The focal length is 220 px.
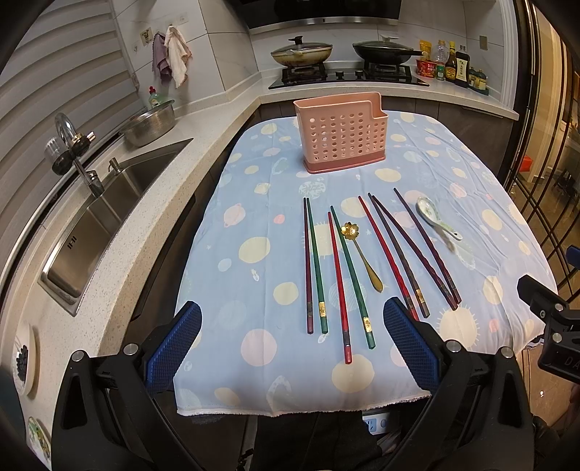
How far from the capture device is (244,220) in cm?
39.0

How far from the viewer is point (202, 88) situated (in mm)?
786

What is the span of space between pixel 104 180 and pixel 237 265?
0.735m

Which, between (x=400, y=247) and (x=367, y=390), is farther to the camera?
(x=400, y=247)

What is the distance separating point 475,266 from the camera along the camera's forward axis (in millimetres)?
250

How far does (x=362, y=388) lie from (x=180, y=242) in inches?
15.47

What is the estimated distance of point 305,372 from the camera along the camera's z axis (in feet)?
0.707

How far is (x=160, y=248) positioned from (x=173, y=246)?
0.108 ft

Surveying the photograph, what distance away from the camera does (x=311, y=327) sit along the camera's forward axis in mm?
248

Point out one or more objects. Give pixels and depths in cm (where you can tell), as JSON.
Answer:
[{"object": "ceramic soup spoon", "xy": [433, 217], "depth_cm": 31.9}, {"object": "metal bowl", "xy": [149, 125], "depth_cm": 66.9}, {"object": "steel sink", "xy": [94, 217]}, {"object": "gold flower spoon", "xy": [363, 254], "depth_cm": 30.7}, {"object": "pink perforated utensil holder", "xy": [342, 138], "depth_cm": 39.4}, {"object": "blue spotted tablecloth", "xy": [261, 225], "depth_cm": 37.6}]

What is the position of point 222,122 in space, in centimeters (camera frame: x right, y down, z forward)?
(-21.9, -36.1, 62.9)

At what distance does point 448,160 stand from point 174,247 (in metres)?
0.641

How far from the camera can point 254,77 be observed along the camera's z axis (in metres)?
1.074

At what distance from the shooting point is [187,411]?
205 mm

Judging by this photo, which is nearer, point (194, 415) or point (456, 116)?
point (194, 415)

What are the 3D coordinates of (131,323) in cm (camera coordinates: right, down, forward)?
(-25.2, 14.1, 26.7)

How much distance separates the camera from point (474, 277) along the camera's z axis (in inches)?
9.42

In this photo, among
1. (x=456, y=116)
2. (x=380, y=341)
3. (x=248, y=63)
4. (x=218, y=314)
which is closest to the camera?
(x=380, y=341)
